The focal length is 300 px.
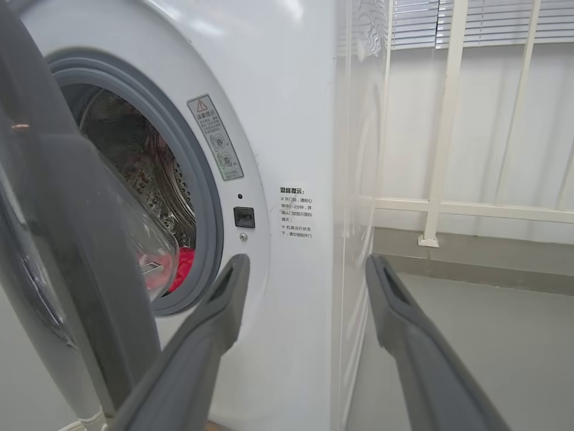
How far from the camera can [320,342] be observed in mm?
309

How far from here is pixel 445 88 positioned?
3.296ft

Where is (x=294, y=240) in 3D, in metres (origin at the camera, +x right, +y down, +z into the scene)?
(0.007, 0.024, 0.281)

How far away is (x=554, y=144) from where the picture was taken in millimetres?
995

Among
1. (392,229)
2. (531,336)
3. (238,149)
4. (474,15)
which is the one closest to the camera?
(238,149)

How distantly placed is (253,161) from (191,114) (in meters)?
0.080

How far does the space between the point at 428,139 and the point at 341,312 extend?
3.394ft

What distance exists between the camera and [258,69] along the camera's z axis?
246 mm

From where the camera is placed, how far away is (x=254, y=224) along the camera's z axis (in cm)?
31.4

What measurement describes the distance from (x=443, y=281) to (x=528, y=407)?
52.8cm

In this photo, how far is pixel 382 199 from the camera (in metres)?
1.258

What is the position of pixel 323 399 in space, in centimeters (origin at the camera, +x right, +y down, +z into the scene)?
(4.4, 22.4, 33.6)

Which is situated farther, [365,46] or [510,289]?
[510,289]

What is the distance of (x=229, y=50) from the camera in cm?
25.0

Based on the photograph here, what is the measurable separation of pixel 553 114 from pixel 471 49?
36.3 centimetres

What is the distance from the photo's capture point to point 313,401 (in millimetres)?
342

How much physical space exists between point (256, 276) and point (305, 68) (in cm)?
21.3

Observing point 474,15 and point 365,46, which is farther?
point 474,15

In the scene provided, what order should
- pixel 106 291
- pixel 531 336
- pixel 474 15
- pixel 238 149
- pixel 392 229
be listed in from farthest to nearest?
pixel 392 229 → pixel 474 15 → pixel 531 336 → pixel 238 149 → pixel 106 291

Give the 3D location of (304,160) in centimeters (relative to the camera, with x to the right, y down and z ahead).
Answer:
(1.5, -4.7, 25.4)

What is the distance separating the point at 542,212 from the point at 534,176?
139mm

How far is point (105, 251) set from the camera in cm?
15.1

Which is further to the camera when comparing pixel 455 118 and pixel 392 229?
pixel 392 229
